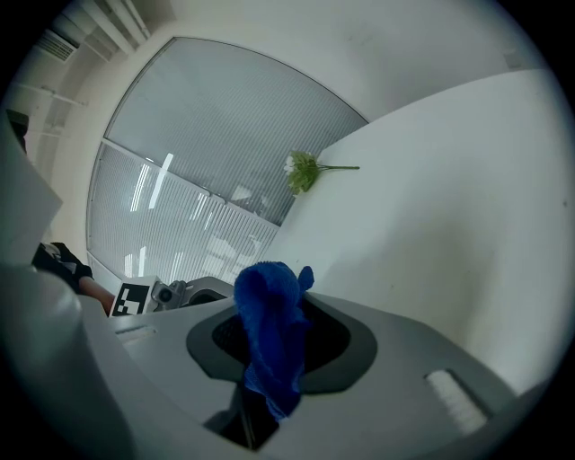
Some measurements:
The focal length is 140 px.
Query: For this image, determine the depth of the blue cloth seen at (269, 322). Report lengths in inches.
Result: 2.7 in
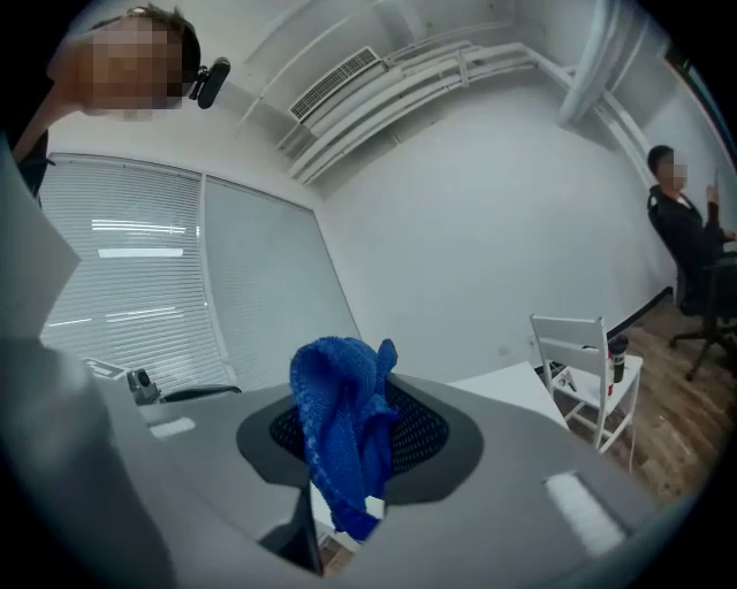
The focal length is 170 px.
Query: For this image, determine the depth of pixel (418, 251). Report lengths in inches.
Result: 57.1 in
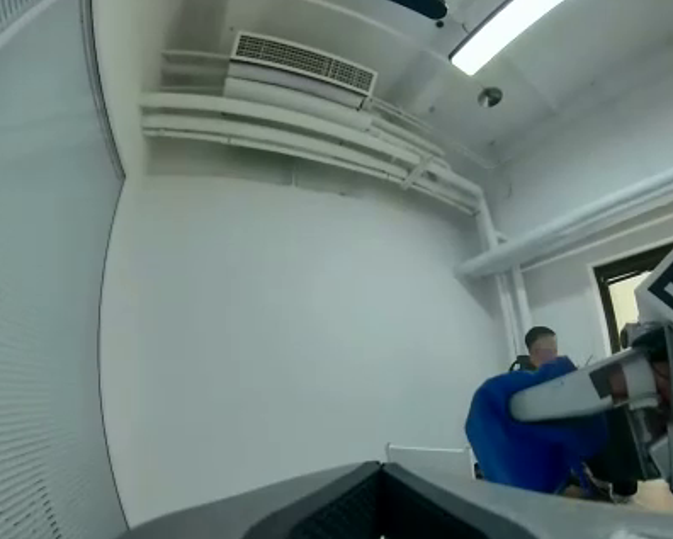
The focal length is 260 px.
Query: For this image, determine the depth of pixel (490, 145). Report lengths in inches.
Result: 94.6 in
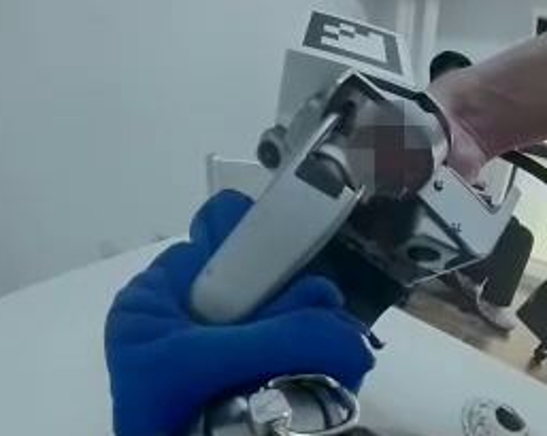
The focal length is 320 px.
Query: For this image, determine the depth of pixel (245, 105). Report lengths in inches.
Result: 65.7 in
